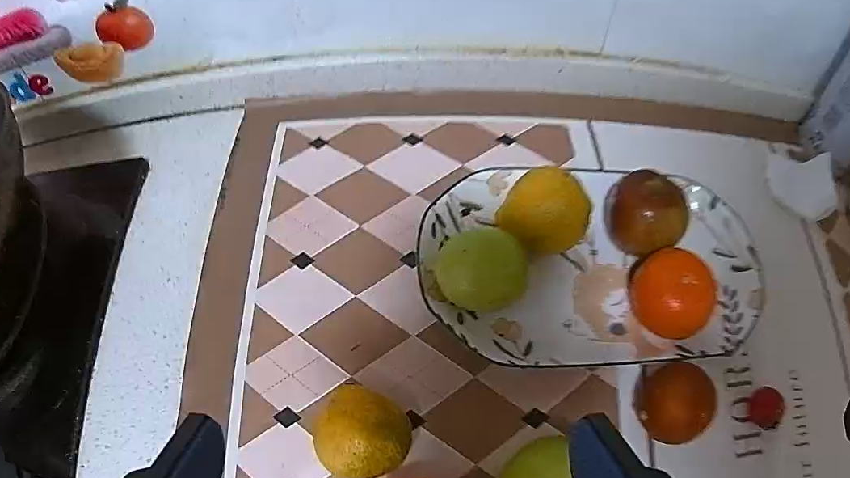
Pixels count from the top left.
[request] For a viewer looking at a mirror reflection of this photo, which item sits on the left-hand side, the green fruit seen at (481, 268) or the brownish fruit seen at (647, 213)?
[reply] The brownish fruit
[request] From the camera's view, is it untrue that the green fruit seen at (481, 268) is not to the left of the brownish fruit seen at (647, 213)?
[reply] Yes
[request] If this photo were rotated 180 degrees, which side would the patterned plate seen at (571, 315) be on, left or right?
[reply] Left
